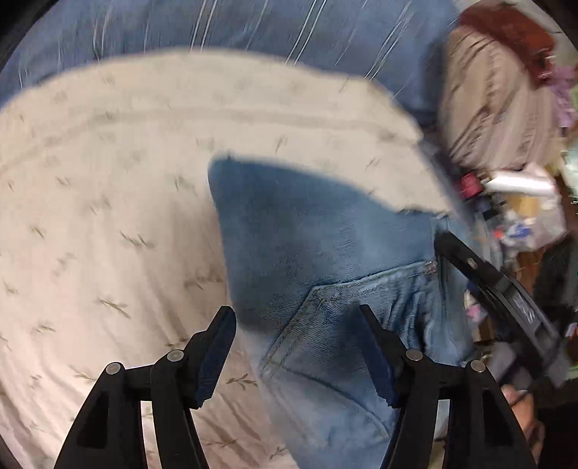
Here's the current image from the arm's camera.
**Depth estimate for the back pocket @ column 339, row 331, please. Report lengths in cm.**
11.5

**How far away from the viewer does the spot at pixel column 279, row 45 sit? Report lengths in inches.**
11.0

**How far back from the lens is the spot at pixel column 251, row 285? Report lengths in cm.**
12.0

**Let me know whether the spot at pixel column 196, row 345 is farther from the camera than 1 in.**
yep

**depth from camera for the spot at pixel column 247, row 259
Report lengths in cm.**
12.3

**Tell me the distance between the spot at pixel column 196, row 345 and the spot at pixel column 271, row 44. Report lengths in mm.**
396

